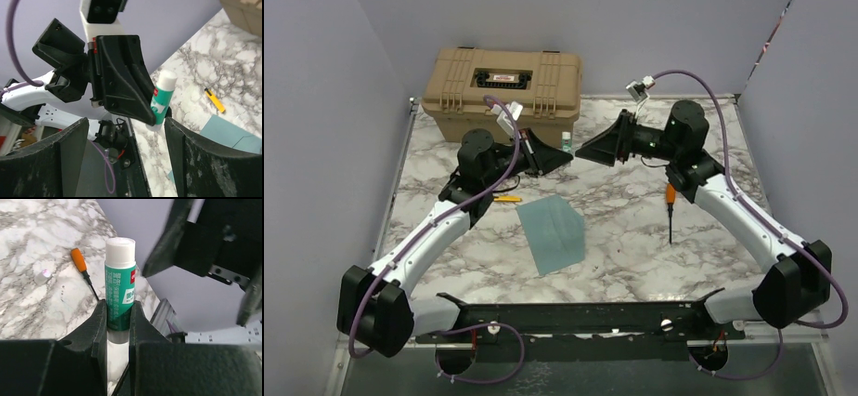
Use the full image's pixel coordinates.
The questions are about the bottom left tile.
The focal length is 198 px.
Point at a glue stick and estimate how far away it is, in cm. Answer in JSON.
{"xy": [120, 285], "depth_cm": 12.1}
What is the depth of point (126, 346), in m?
0.57
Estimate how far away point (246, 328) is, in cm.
47.3
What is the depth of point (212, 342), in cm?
3.3
